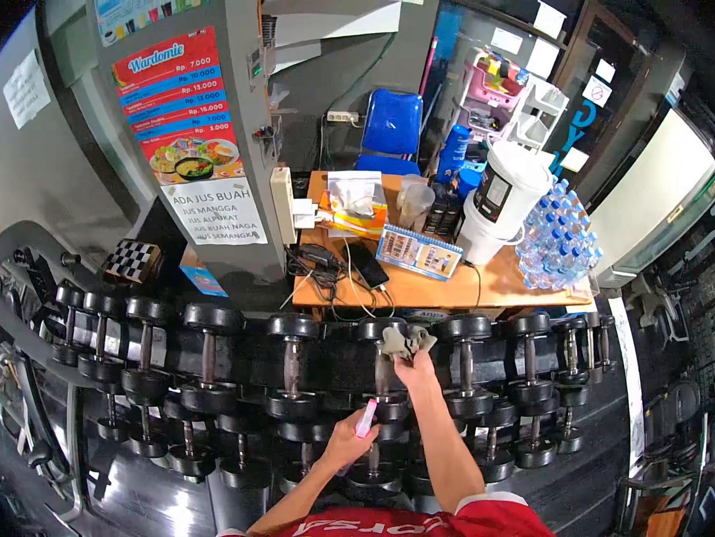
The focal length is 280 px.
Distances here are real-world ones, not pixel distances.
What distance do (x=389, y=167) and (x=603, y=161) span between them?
2228 mm

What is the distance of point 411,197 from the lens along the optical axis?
0.845 meters

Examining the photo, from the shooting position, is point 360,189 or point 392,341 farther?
point 360,189

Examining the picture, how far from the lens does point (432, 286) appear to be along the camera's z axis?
2.709 feet

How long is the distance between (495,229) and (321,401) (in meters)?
0.668

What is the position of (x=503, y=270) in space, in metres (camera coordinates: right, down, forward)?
(0.539, 0.006, 0.917)

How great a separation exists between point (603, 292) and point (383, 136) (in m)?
2.213

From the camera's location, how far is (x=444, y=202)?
82.2cm

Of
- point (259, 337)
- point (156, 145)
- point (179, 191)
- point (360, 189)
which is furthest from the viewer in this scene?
point (360, 189)

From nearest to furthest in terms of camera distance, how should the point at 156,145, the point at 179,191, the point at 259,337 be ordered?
the point at 156,145
the point at 179,191
the point at 259,337

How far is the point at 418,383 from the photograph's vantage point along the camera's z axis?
453 mm

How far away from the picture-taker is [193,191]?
1.596 feet

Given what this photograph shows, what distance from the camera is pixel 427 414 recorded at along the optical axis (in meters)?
0.420

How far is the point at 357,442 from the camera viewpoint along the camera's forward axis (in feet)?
1.395

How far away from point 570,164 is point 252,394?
112.12 inches

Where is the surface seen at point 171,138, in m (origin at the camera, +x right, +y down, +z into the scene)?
(-0.334, -0.234, 0.367)

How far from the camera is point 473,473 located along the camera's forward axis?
33.3cm

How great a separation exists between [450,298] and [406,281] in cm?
14.9

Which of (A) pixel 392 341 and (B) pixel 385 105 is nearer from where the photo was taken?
(A) pixel 392 341

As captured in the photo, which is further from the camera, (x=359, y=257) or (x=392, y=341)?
(x=359, y=257)

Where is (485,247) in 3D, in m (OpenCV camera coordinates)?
(0.407, -0.067, 0.802)

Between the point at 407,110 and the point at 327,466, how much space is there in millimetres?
1757

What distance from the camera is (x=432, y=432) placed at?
0.404 meters
